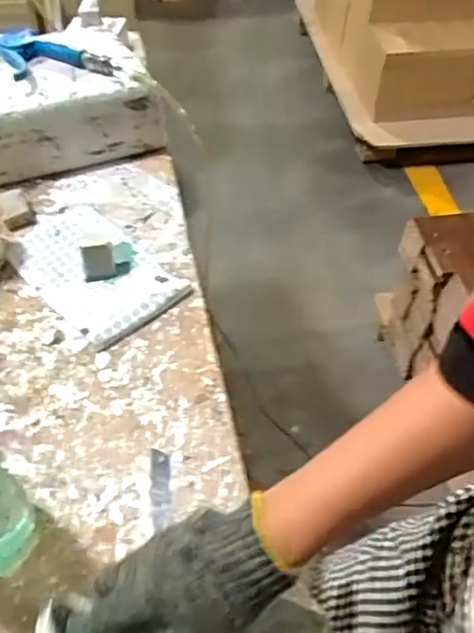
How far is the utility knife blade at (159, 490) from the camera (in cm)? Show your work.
Edges: (157, 449), (157, 532)
Real span ~ 7.2 cm
Apparent span = 532 - 449 = 83 px
Focal length ~ 620 px
Depth = focal length * real span / apparent span = 620 * 7.2 / 83 = 53.8 cm
